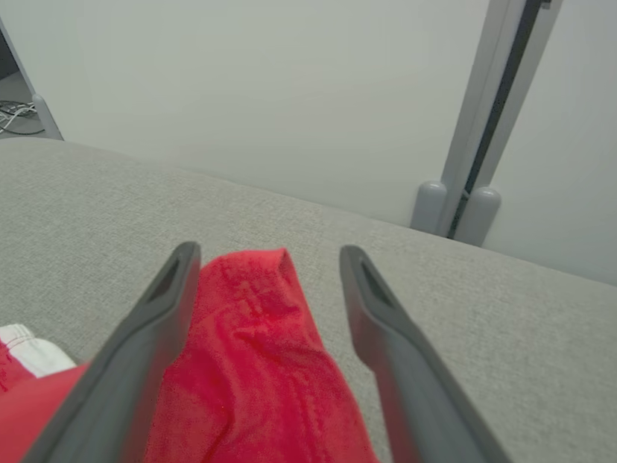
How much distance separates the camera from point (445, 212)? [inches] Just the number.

22.8

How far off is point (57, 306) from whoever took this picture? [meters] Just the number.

0.232

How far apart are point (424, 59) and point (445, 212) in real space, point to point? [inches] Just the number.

8.8

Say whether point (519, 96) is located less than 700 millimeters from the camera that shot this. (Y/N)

Y

